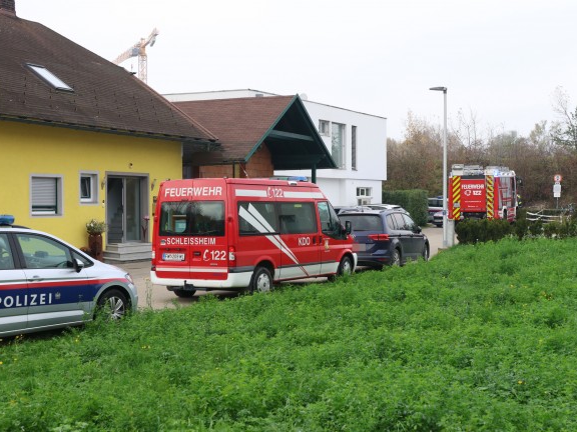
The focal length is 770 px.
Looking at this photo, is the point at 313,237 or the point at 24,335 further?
the point at 313,237

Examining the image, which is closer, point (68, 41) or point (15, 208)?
point (15, 208)

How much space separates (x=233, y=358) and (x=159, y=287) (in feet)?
32.9

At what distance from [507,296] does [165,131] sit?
45.0 ft

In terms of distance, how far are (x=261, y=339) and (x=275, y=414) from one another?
2942 mm

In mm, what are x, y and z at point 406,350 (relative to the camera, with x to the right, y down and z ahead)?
(1250, 1431, 8168)

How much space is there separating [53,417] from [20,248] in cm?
504

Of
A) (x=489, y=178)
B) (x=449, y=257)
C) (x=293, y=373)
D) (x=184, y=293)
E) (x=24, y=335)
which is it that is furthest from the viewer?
(x=489, y=178)

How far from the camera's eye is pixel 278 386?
21.6 ft

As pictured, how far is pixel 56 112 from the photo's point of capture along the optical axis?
65.4 ft

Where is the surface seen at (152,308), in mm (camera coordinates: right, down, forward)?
(-2291, 1563, 12941)

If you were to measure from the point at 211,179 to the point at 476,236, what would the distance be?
14368 millimetres

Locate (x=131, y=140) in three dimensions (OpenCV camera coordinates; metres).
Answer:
(-4.70, -2.27, 22.97)

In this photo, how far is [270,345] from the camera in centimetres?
889

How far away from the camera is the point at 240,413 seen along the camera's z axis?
598 centimetres

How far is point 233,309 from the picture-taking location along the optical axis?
11.7 meters

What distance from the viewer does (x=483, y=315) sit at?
10.5m

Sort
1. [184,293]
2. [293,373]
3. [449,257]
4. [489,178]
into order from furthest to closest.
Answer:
1. [489,178]
2. [449,257]
3. [184,293]
4. [293,373]

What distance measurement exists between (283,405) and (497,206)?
3241 centimetres

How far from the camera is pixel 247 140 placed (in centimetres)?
2569

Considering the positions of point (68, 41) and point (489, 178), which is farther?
point (489, 178)

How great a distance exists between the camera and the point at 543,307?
1058 cm

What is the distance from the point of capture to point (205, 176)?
2691 centimetres
